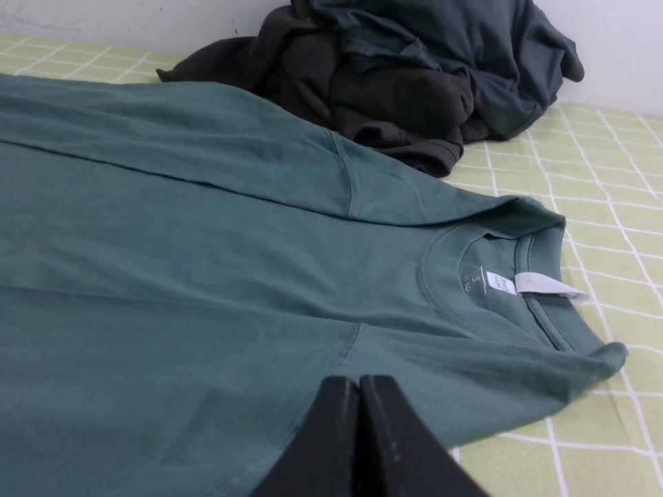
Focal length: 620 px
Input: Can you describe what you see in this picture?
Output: A dark green shirt is spread out on a pale surface with white grid lines, with a pile of dark crumpled fabric behind it and the dark tip of your gripper at the bottom.
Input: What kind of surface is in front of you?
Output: A pale, tiled-looking surface with white grid lines
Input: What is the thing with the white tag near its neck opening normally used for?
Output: It is a garment, worn to cover the upper body.
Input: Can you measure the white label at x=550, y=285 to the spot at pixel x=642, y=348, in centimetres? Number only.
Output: 6.7
